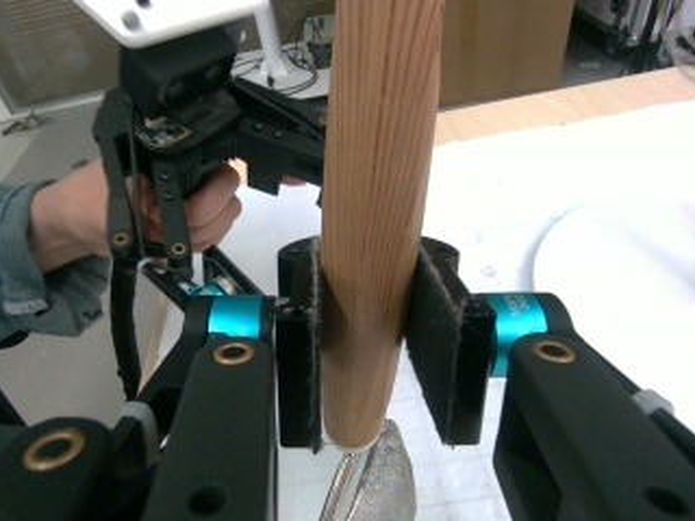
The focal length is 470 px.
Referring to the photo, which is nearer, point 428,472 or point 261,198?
point 428,472

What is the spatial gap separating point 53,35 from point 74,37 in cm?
9.9

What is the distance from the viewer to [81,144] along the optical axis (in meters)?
1.999

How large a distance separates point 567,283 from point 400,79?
0.279 m

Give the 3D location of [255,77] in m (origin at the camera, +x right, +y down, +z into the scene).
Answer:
(-0.411, -0.811, 2.055)

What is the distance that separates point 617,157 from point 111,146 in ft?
1.312

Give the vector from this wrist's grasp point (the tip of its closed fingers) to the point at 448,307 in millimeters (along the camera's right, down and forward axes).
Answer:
(16, 2, -33)

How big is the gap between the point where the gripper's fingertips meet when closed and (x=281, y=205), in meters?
0.335

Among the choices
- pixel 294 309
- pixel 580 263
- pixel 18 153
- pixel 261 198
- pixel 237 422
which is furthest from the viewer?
pixel 18 153

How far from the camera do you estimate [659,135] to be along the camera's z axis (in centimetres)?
43.5

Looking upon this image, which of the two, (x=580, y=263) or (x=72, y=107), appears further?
(x=72, y=107)

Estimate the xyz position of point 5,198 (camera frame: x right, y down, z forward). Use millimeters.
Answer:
(-219, -40, 285)

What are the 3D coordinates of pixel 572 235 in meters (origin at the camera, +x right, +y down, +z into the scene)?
(0.158, -0.018, 0.344)

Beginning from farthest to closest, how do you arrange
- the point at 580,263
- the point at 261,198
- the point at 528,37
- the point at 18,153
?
the point at 18,153, the point at 528,37, the point at 261,198, the point at 580,263

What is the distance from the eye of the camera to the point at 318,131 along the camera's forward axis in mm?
237

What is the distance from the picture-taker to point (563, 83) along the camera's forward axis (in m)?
1.847

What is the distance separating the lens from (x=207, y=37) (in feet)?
0.668

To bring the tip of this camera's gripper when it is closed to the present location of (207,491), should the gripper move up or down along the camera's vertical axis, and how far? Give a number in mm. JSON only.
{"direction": "down", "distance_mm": 17}

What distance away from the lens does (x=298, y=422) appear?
0.079 meters

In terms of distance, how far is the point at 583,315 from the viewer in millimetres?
293

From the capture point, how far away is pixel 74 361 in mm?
1145

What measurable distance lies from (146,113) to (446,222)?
24.9cm

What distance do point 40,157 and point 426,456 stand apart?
7.486 ft

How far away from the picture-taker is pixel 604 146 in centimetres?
43.3

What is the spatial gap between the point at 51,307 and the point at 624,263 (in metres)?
0.384

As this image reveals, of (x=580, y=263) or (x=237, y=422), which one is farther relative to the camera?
(x=580, y=263)

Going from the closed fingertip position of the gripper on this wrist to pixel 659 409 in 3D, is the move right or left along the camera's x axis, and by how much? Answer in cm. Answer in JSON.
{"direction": "right", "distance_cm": 4.0}
